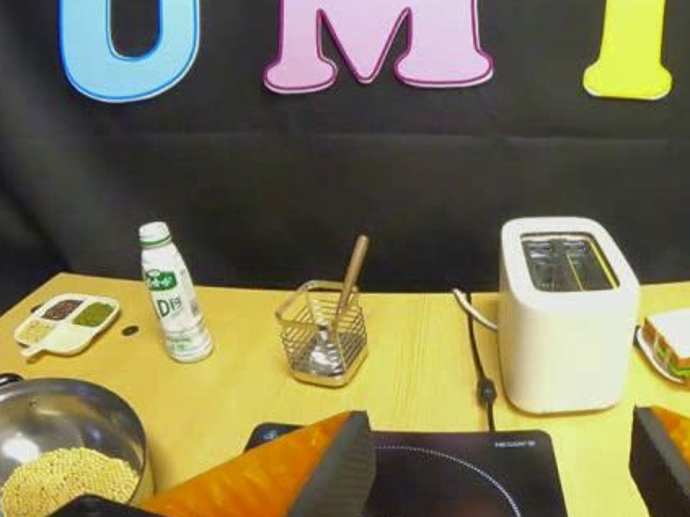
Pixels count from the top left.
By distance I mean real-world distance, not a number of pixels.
### distance from the spot at [514, 64] to the spot at [159, 80]?
621 mm.

### Find which of the spot at [312, 56] and the spot at [472, 354] lies farther from the camera.
The spot at [312, 56].

### Tell me: the spot at [514, 64] or the spot at [622, 261], which is nearer the camera?
The spot at [622, 261].

### Find the depth of the spot at [524, 278].
481 mm.

### How far away from the viewer does the spot at [159, 80] sit?
847 mm.

### What is the depth value of the spot at [255, 121]?
859 mm.

